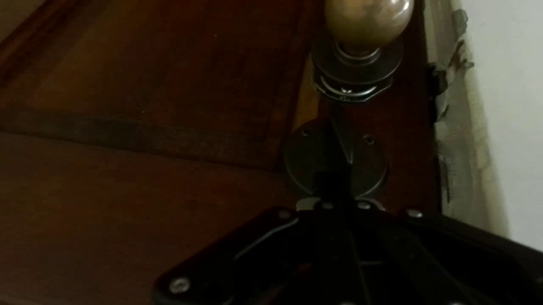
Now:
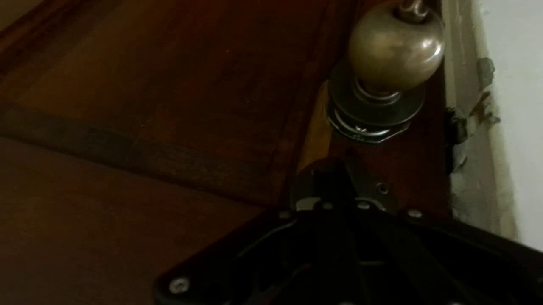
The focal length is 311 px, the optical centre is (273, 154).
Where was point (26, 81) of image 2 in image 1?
[31, 84]
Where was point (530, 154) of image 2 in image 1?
[502, 92]
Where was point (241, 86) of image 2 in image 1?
[231, 66]
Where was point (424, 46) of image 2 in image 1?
[393, 2]
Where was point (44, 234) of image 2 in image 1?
[66, 213]
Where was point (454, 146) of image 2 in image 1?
[437, 97]
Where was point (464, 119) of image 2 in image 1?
[444, 71]
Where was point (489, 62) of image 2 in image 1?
[462, 13]
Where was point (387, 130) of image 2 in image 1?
[371, 89]
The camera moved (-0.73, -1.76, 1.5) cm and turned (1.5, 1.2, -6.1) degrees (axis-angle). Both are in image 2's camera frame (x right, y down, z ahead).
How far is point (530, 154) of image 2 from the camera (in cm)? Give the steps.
In image 1: (502, 92)
Lens distortion: small
With the camera's turn undone = (502, 92) rotated by (-1.5, -1.2, 6.1) degrees = (496, 125)
Disparity in x = 496 - 530 = -34 px
Pixels from centre = 496 - 273 = 223 px
Depth = (focal length * move right - pixels from centre * move ahead) / disparity = (311 * (-0.73) - 223 * 1.5) / (-34) = (-227.03 - 334.5) / (-34) = -561.53 / (-34) = 16.5 cm
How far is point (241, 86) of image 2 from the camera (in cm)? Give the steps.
In image 1: (231, 66)
Lens distortion: small
With the camera's turn undone = (231, 66) rotated by (-1.5, -1.2, 6.1) degrees = (234, 70)
Disparity in y = 70 - 86 = -16 px
Pixels from centre = 70 - 154 = -84 px
Depth = (focal length * move down - pixels from centre * move ahead) / disparity = (311 * (-1.76) - (-84) * 1.5) / (-16) = (-547.36 - (-126)) / (-16) = -421.36 / (-16) = 26.3 cm
